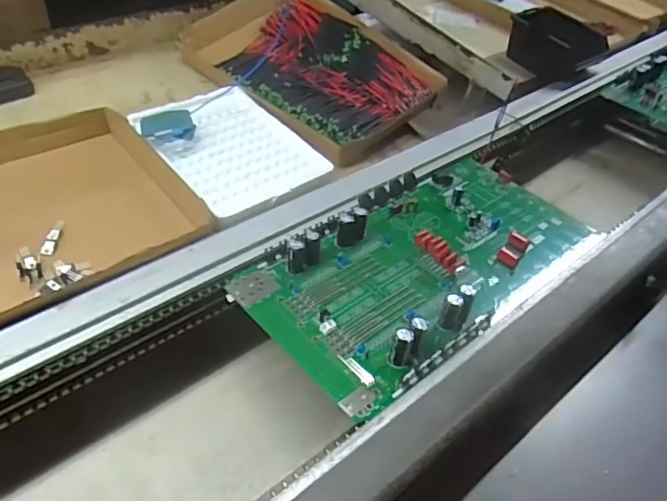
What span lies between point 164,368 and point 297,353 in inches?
6.88

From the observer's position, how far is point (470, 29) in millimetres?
952

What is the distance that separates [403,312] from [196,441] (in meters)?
0.219

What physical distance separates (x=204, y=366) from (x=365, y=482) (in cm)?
25.4

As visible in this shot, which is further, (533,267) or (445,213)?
(445,213)

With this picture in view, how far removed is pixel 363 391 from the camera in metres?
0.422

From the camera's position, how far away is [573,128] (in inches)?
36.55

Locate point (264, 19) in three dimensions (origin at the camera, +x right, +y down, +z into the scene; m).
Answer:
(-0.101, -0.338, 0.799)

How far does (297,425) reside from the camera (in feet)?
1.631

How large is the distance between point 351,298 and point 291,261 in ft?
0.216

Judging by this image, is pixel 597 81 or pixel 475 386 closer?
pixel 475 386

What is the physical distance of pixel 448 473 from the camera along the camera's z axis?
397mm

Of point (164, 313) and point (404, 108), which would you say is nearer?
point (164, 313)

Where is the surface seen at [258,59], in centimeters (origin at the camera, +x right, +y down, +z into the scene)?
(-10.2, -25.8, 74.0)

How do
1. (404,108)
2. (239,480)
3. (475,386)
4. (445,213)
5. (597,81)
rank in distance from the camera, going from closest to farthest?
(475,386) < (239,480) < (445,213) < (404,108) < (597,81)

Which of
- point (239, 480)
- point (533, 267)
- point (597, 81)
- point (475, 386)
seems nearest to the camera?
point (475, 386)

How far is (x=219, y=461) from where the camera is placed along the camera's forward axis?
0.478 m

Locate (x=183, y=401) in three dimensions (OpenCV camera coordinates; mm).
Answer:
(-146, 146, 529)

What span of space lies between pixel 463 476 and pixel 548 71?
2.094 ft

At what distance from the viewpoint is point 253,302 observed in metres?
0.480

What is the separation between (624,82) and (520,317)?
0.561m

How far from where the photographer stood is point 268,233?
0.530 m

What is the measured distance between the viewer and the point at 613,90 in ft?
2.755
